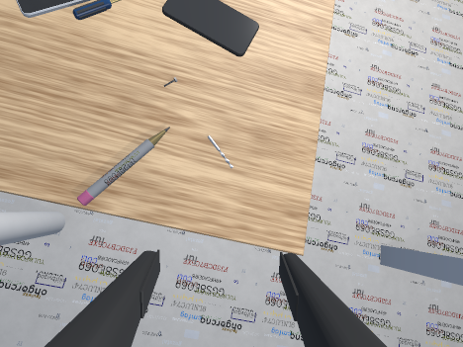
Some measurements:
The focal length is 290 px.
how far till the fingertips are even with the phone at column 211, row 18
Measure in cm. Roughly 36.8 centimetres.
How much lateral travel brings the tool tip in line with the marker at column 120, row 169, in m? 0.132 metres left.
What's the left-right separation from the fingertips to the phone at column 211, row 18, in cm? About 1.7 centimetres left.
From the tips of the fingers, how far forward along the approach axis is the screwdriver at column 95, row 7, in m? 0.330 metres ahead.
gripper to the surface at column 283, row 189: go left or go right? Right, judging by the image.
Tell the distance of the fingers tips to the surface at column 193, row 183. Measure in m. The surface at column 193, row 183 is 0.280 metres away.
